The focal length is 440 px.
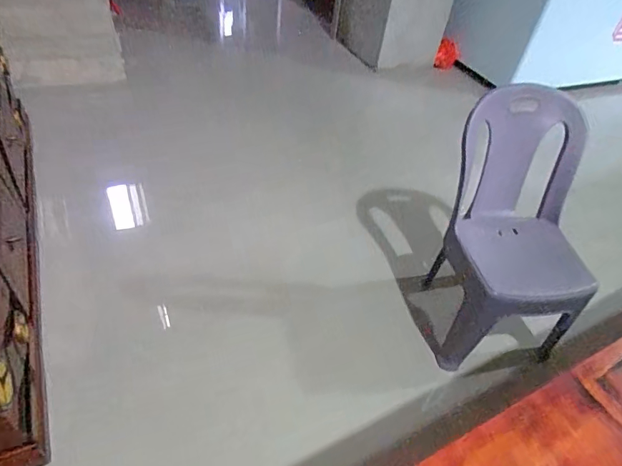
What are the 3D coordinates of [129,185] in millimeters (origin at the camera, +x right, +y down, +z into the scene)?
(-794, -208, 1917)

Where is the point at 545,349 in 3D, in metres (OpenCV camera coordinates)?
(0.686, 0.340, 1.281)

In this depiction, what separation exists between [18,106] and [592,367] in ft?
6.22

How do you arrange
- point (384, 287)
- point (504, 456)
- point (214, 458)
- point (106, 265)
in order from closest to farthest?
point (504, 456) → point (214, 458) → point (384, 287) → point (106, 265)

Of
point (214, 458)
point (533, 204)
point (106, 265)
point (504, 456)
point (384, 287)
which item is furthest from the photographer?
point (106, 265)

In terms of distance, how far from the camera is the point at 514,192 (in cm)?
123.6

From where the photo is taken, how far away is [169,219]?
2089 mm

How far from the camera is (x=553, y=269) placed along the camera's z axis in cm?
124.0

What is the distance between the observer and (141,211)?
2018 mm

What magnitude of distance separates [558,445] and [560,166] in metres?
0.83

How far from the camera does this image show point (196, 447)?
109.4cm

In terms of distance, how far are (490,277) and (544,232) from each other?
0.19 meters

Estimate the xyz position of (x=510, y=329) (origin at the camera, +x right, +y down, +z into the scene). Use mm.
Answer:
(610, 296, 1336)

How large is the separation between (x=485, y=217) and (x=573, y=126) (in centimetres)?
32.0

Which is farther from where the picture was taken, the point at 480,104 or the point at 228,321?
the point at 228,321

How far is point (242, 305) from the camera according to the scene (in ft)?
4.25

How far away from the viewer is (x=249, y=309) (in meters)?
1.29

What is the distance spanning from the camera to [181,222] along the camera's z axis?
2.11 m

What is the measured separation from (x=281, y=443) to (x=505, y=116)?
101.5cm

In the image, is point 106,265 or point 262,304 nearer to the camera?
point 262,304

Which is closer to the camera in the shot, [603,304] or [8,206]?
[8,206]

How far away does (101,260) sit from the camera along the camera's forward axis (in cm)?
205.8

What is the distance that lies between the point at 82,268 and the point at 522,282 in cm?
188.0
